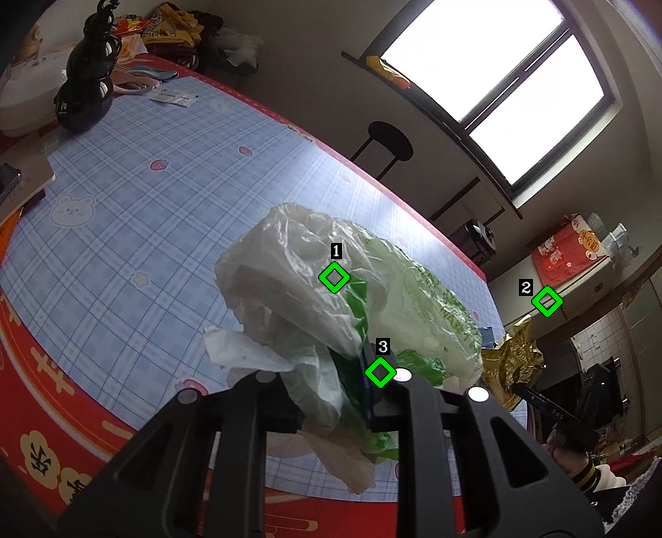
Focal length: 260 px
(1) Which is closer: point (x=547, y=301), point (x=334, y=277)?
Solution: point (x=334, y=277)
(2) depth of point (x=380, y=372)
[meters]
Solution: 0.081 meters
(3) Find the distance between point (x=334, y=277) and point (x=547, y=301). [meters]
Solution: 1.850 meters
